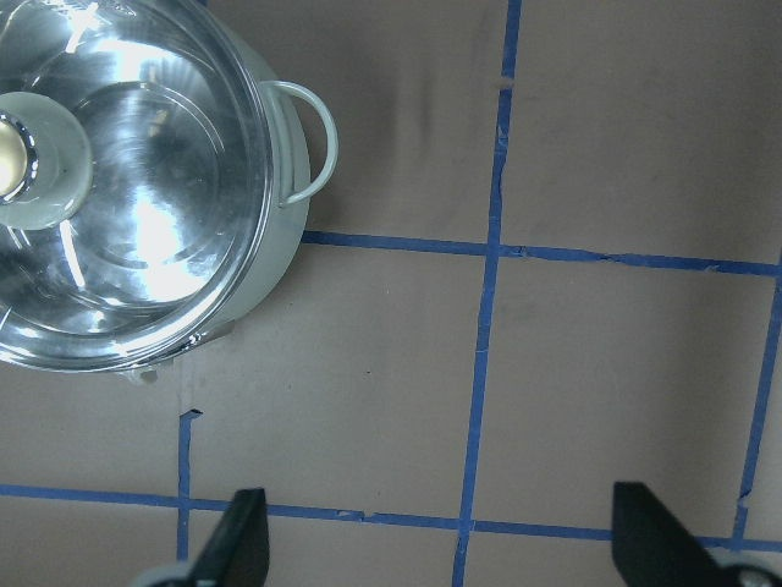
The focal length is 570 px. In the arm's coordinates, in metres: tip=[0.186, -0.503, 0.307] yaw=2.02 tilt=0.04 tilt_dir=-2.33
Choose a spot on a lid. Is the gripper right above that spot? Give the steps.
Lid: at (137, 152)
Spot straight below the gripper: (415, 337)
Gap right in the picture ≈ -0.170 m
Gap up in the picture ≈ 0.134 m
Picture right, in the arm's axes = (cos(yaw), sin(yaw)) = (cos(2.02), sin(2.02)) = (-0.434, 0.901)
Picture up, in the arm's axes = (-sin(yaw), cos(yaw)) = (-0.901, -0.434)
Move = gap right * picture right + gap up * picture up = -0.170 * (-0.434, 0.901) + 0.134 * (-0.901, -0.434) = (-0.047, -0.211) m
Target = tip + move = (0.186, -0.503) + (-0.047, -0.211) = (0.139, -0.714) m
Length of the move = sqrt((-0.047)^2 + (-0.211)^2) = 0.216 m
Lined up (within 0.02 m)? 0.216 >= 0.02, so no
